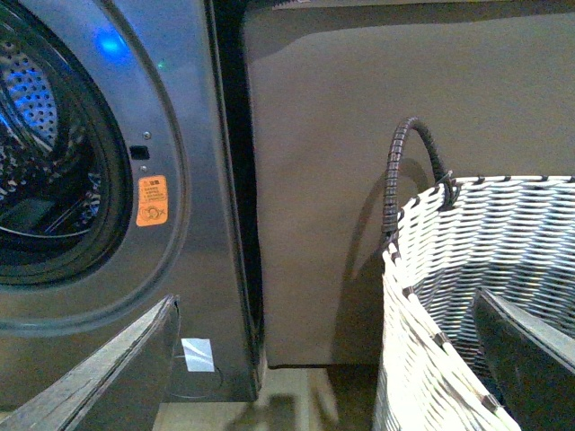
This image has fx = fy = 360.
### camera to the surface at 354,396 distance pls
23.2 in

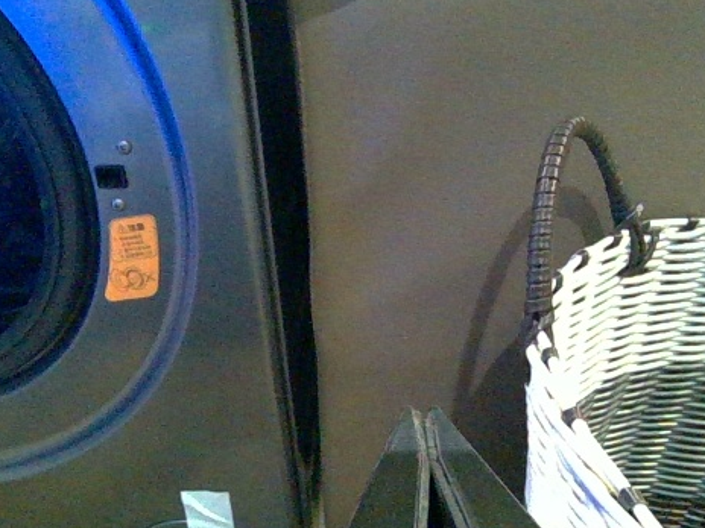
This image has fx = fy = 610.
### camera to the surface at 18,8 distance pls
13.0 in

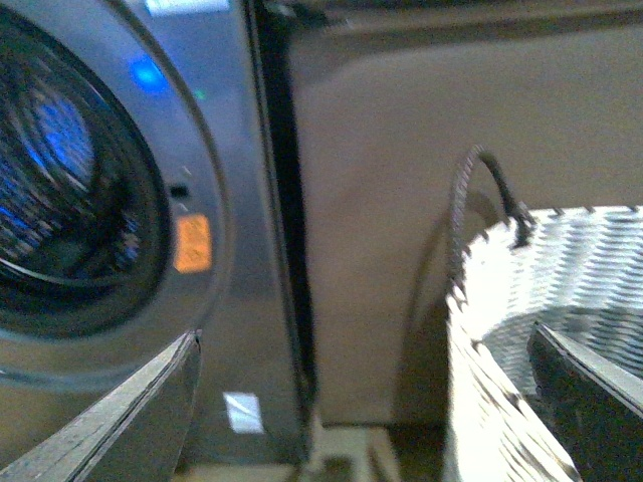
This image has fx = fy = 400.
### camera to the surface at 516,310 distance pls
17.0 in

